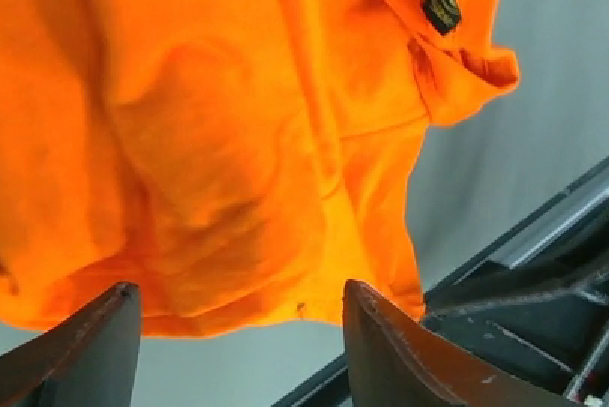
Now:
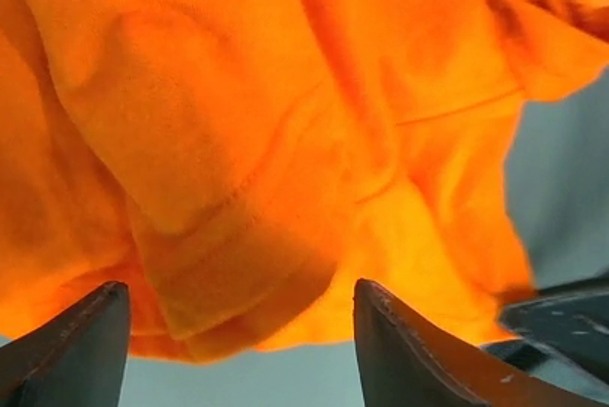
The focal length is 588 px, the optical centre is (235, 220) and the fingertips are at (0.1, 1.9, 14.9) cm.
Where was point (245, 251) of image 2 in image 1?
[261, 242]
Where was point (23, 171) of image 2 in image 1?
[63, 172]
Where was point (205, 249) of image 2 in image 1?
[226, 241]
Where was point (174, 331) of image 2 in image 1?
[187, 309]
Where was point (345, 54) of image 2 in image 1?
[311, 83]
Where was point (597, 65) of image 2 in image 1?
[482, 100]
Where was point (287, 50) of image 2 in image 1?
[282, 79]
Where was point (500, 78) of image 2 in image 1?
[412, 106]
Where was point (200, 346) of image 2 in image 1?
[210, 321]
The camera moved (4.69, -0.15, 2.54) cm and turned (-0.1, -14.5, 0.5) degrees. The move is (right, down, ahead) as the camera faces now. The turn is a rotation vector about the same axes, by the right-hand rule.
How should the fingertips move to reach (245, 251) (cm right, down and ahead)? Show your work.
In image 1: (261, 242)
Lens distortion: small
With the camera's turn undone = (261, 242) rotated by (0.1, 14.5, -0.5) degrees = (415, 241)
Disparity in x = 415 - 245 = 170 px
Pixels from centre = 415 - 235 = 180 px
Depth = (focal length * move right - pixels from centre * move ahead) / disparity = (588 * 4.69 - 180 * 2.54) / 170 = (2757.72 - 457.2) / 170 = 2300.52 / 170 = 13.5 cm
Right of the camera = (x - centre x) * depth / focal length = (245 - 235) * 13.5 / 588 = 0.2 cm
Down from the camera = (y - centre y) * depth / focal length = (251 - 220) * 13.5 / 588 = 0.7 cm
Offset = (right, down, depth) - fingertips = (0.2, 0.7, 13.5) - (0.1, 1.9, 14.9) = (0.1, -1.2, -1.4) cm
Between the fingers? no
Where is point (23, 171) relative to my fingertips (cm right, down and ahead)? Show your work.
In image 1: (63, 172)
Lens distortion: small
With the camera's turn undone = (63, 172) rotated by (0.1, 14.5, -0.5) degrees = (216, 174)
Disparity in x = 216 - 23 = 193 px
Pixels from centre = 216 - 235 = -19 px
Depth = (focal length * move right - pixels from centre * move ahead) / disparity = (588 * 4.69 - (-19) * 2.54) / 193 = (2757.72 - (-48.26)) / 193 = 2805.98 / 193 = 14.5 cm
Right of the camera = (x - centre x) * depth / focal length = (23 - 235) * 14.5 / 588 = -5.2 cm
Down from the camera = (y - centre y) * depth / focal length = (171 - 220) * 14.5 / 588 = -1.2 cm
Offset = (right, down, depth) - fingertips = (-5.2, -1.2, 14.5) - (0.1, 1.9, 14.9) = (-5.3, -3.1, -0.4) cm
Between the fingers? no
